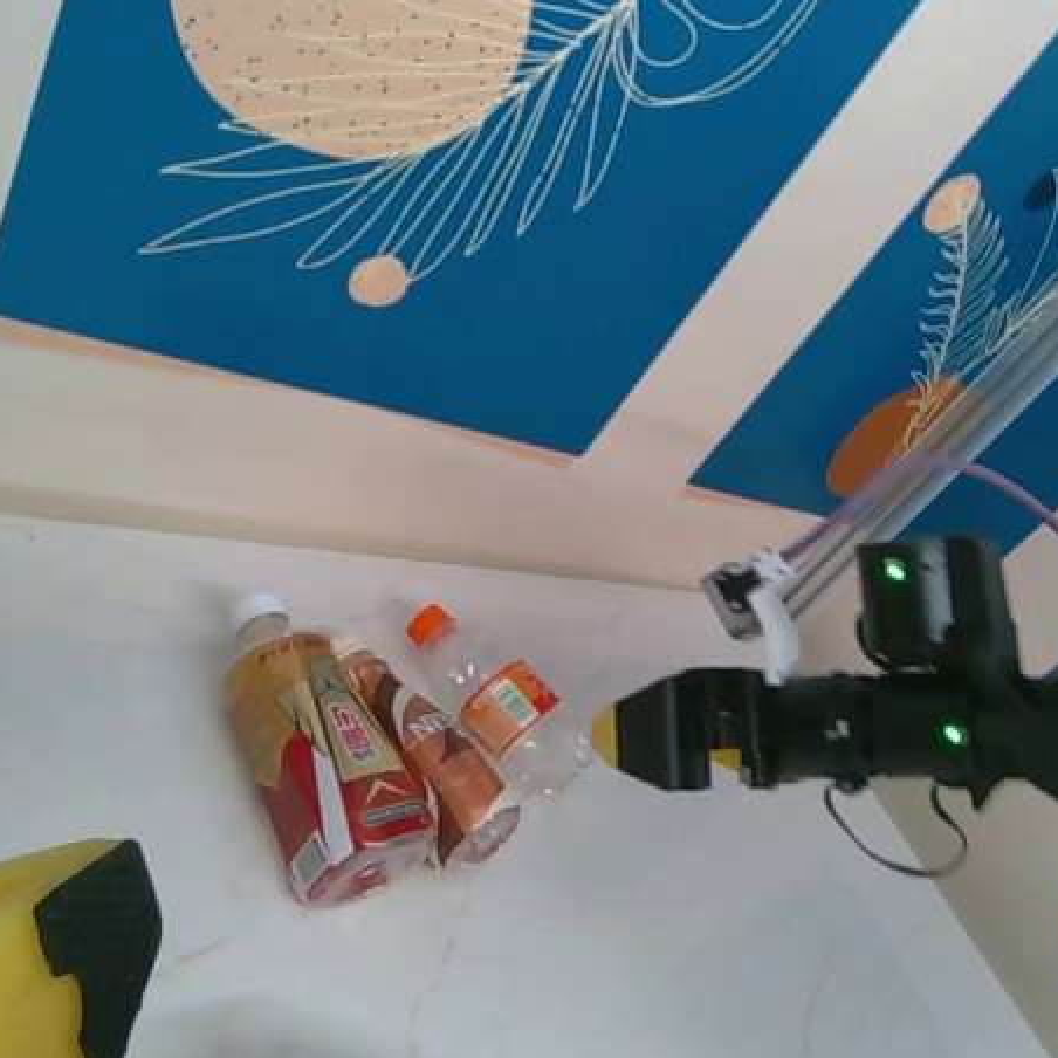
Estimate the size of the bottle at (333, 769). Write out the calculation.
True size ≈ 18.4 cm
Edge pixels: (269, 596), (377, 888)
Apparent size = √((377 - 269)² + (888 - 596)²) = 311 px
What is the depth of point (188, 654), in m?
0.55
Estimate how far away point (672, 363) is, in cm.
70.5
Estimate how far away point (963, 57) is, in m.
0.60
